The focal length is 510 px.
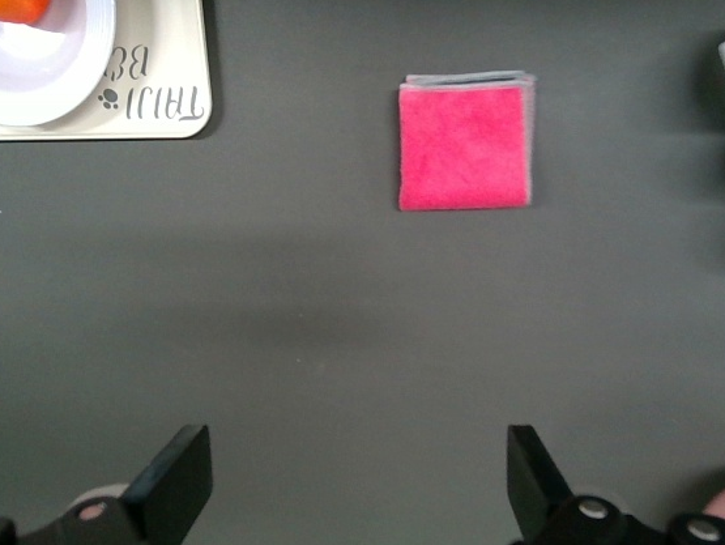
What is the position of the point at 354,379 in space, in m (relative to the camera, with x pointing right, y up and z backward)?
(-0.008, -0.117, -0.557)

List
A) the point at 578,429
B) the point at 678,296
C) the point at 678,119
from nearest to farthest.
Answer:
the point at 678,119 < the point at 678,296 < the point at 578,429

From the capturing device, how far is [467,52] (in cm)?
45.1

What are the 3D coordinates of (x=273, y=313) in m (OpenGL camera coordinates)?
(-0.095, -0.043, -0.547)

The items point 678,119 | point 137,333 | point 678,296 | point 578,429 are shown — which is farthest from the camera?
point 137,333

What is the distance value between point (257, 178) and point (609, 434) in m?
0.459

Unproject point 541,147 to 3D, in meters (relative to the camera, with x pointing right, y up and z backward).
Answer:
(0.168, 0.118, -0.464)

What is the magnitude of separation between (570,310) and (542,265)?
0.056m

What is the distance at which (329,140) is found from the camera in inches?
19.24

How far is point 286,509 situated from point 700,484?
0.471 m

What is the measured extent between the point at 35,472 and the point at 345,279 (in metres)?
0.472

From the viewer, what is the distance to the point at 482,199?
1.542 feet

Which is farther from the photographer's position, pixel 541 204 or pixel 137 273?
pixel 137 273

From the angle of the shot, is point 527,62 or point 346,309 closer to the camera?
point 527,62

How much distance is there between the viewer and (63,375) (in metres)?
0.601

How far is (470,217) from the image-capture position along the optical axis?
492mm

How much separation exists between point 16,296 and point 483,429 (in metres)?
0.544

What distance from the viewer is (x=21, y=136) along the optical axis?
52.5 cm

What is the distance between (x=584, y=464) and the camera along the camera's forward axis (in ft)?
1.802

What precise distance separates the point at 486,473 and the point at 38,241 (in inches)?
21.97

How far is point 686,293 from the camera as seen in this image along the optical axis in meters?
0.484

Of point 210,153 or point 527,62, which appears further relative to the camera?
point 210,153

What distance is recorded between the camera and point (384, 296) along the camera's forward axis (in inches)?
20.69
